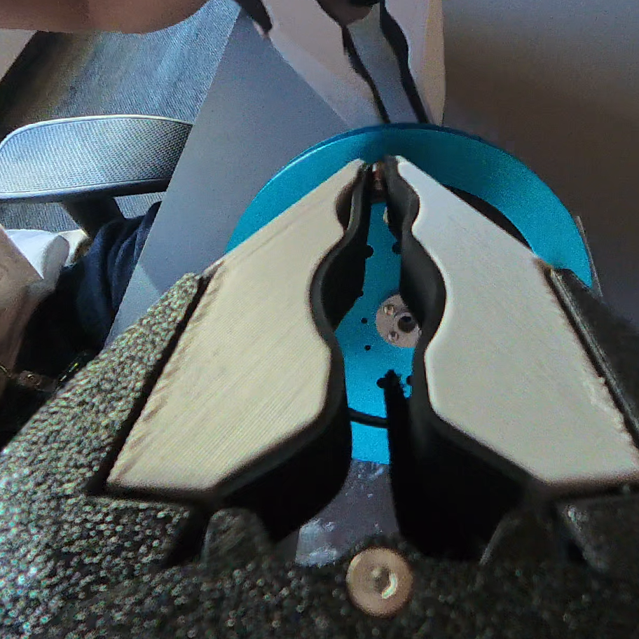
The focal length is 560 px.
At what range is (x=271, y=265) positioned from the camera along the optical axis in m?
0.10

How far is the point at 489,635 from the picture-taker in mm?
52

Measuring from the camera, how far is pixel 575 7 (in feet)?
0.97

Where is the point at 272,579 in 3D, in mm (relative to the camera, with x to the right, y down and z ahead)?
(-4, 23, 58)

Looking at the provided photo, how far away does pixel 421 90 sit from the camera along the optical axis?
0.613 feet

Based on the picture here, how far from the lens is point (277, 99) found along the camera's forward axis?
0.33 meters

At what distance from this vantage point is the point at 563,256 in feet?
0.52

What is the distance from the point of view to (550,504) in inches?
2.52

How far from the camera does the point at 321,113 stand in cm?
31.3

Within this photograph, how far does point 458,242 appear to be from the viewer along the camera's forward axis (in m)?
0.10
